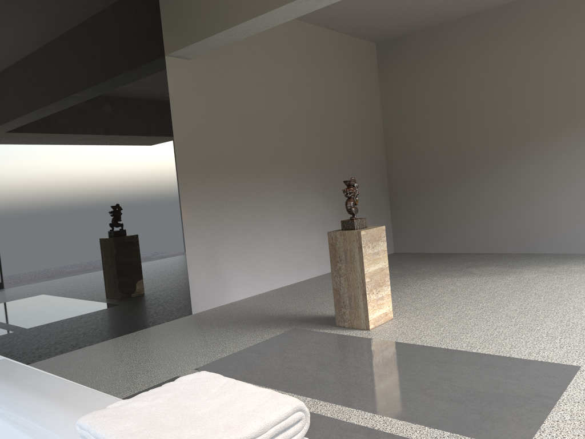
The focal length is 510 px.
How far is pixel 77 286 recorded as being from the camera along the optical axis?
12.4ft

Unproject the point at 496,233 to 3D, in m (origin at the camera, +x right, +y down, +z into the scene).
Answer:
(2.56, 0.24, 6.36)

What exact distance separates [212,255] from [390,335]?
2034mm

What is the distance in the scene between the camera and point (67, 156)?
12.4 ft

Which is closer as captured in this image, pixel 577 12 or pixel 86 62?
pixel 86 62

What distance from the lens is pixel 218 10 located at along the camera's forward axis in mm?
3978

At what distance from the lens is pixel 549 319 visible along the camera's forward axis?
133 inches

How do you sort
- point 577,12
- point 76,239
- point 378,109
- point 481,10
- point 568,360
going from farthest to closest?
point 378,109 → point 481,10 → point 577,12 → point 76,239 → point 568,360

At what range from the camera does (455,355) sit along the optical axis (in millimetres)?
2869

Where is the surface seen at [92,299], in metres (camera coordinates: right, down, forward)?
(-1.53, 0.65, 3.86)

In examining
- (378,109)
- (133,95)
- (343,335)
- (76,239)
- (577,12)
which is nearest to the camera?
(343,335)

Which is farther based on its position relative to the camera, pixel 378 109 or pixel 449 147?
pixel 378 109

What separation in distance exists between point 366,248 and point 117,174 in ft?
6.80

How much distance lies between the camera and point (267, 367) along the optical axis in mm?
2962

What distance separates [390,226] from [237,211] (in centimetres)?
298

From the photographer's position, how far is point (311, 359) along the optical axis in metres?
3.04

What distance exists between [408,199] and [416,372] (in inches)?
184

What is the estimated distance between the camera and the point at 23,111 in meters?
3.55

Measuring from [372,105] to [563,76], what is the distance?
92.9 inches

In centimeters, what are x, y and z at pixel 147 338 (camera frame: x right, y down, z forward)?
(-112, 95, 390)

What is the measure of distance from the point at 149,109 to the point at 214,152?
2.51ft

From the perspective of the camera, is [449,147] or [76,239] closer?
[76,239]

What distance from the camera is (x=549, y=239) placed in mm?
5963
